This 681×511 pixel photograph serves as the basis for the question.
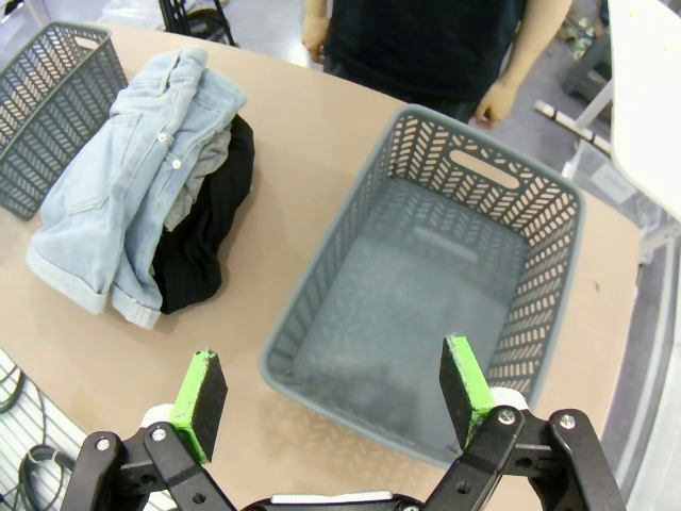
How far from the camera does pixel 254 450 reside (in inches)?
14.84

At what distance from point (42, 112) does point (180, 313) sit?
0.341 m

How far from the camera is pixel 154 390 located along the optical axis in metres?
0.392

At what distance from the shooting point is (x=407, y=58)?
0.577 metres

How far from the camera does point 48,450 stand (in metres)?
0.460

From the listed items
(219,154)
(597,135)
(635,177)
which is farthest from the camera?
(597,135)

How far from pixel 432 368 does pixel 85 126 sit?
591 mm

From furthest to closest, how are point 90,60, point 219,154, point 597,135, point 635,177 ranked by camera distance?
point 597,135 → point 635,177 → point 90,60 → point 219,154

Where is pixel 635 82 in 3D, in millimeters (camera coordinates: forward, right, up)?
(625, 674, 423)

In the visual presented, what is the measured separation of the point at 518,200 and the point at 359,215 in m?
0.187

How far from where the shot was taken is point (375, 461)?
1.239 ft

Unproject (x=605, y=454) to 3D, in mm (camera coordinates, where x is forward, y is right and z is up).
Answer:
(1145, 1045, -736)

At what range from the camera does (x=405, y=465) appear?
1.235 ft

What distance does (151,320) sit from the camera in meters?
0.355

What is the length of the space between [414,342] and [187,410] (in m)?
0.341

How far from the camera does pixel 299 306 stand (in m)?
0.324

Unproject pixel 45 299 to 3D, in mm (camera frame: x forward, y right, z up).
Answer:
(417, -403, -44)

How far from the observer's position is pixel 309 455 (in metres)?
0.378

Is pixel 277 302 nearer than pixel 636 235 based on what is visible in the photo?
Yes

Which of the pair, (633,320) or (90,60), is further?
(633,320)

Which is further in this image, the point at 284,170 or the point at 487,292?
the point at 284,170

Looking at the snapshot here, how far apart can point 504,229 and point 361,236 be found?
18.4 centimetres

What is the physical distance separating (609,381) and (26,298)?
802mm
